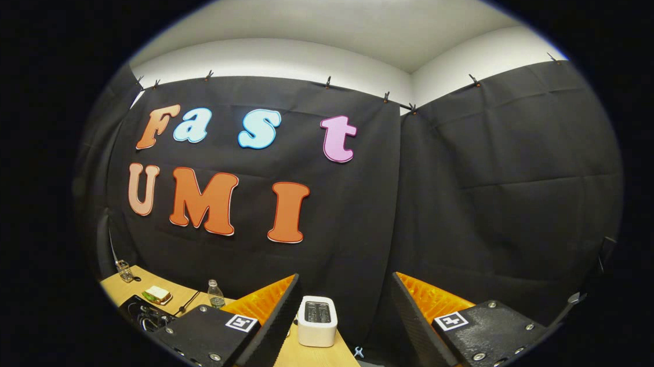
What's the camera's distance to pixel (458, 234)? (Unit: metres) Digits only. Answer: 0.557
Verify: pixel (248, 85) has smaller depth from the camera than pixel (185, 154). Answer: no
Quick one: depth of pixel (486, 220)? (Unit: metres) Digits only. Answer: 0.470
Find the depth of pixel (202, 215). (Unit: metres) Digits only. Answer: 0.660
Between pixel (486, 220) and pixel (202, 215), what's the distance? (Unit: metres) Digits only. Answer: 1.074
Please tell me the depth of pixel (375, 232) as seen from the camera. (Unit: metres) Digits only. Answer: 0.794
Any idea how far pixel (248, 85) is from pixel (458, 234)? (Unit: metres) Digits only. Answer: 1.181
